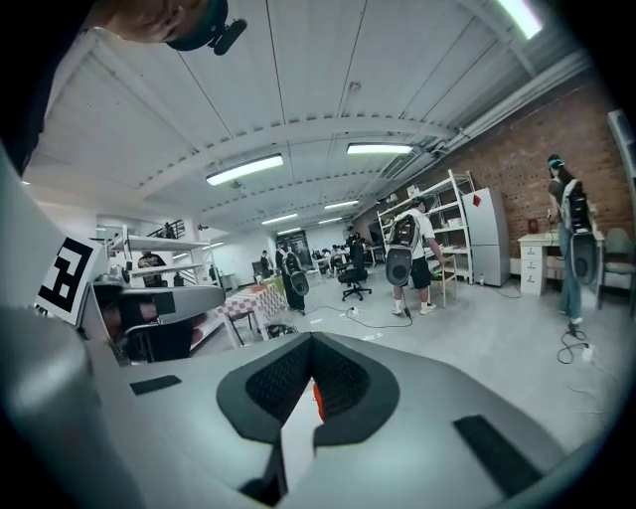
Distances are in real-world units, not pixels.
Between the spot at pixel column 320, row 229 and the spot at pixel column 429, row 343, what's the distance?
approximately 437 cm
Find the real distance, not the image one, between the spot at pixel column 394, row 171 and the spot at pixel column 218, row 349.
approximately 508 cm
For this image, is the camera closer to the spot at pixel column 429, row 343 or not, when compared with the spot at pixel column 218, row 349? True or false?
true
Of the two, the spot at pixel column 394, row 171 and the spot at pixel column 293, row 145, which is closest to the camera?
the spot at pixel column 293, row 145
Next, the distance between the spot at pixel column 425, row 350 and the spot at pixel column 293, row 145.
approximately 313 cm
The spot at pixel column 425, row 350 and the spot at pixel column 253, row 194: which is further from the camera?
the spot at pixel column 253, row 194
